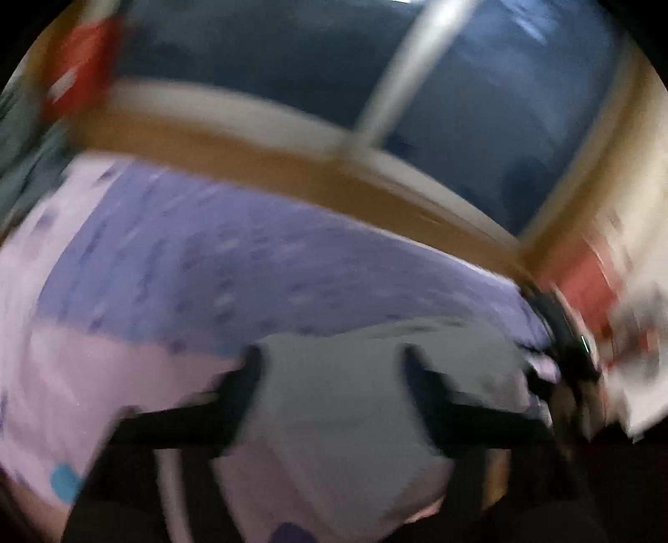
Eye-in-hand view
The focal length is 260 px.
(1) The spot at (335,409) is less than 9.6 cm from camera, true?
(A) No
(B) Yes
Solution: (A) No
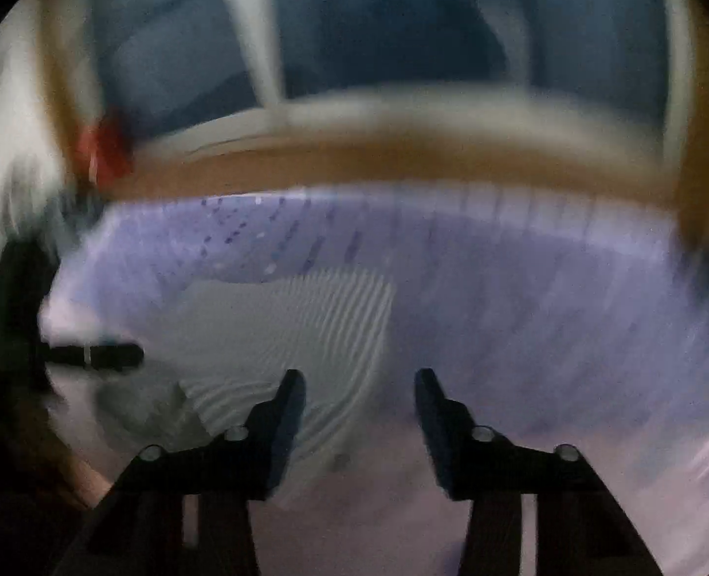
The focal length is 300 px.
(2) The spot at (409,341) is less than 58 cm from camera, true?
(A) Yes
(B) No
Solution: (A) Yes
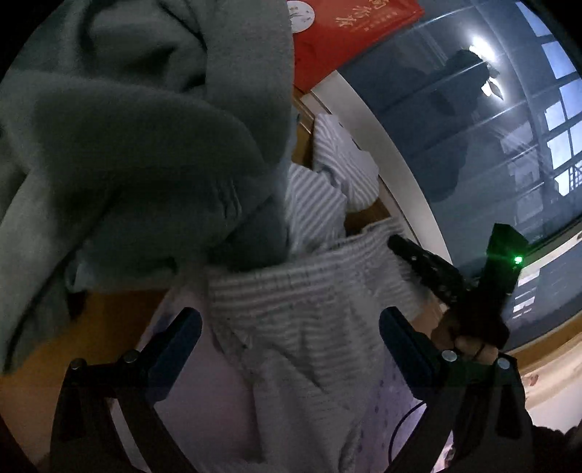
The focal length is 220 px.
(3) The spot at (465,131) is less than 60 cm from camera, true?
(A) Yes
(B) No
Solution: (A) Yes
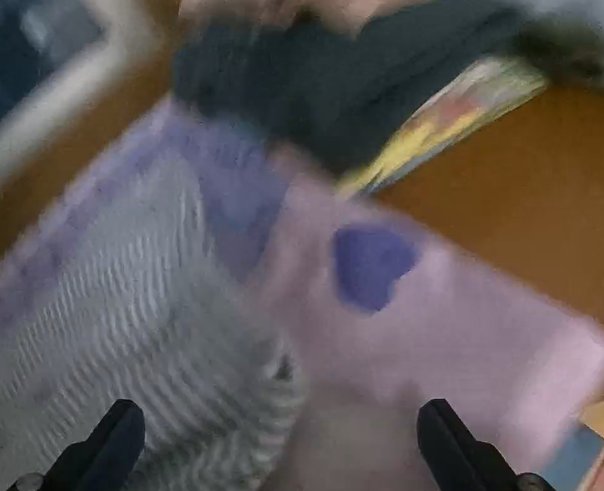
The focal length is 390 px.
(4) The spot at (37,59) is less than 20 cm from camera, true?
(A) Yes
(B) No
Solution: (B) No
